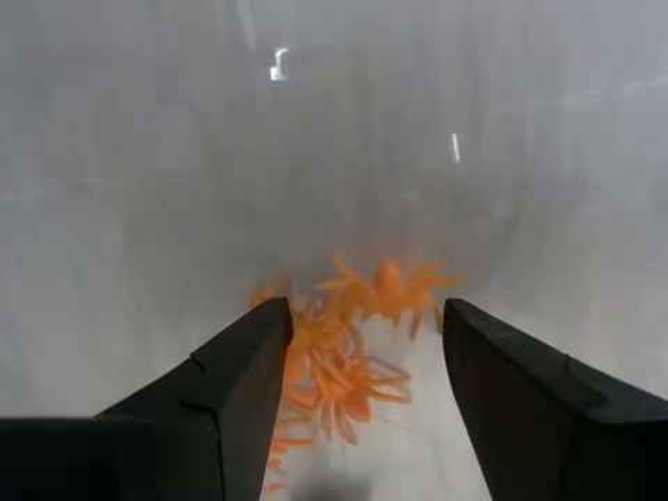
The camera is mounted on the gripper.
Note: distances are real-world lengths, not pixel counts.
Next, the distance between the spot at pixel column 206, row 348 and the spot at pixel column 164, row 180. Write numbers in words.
four centimetres

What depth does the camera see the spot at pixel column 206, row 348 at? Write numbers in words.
eight centimetres

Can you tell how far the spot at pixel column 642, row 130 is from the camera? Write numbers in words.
ten centimetres

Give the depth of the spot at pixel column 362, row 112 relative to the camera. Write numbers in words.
ten centimetres

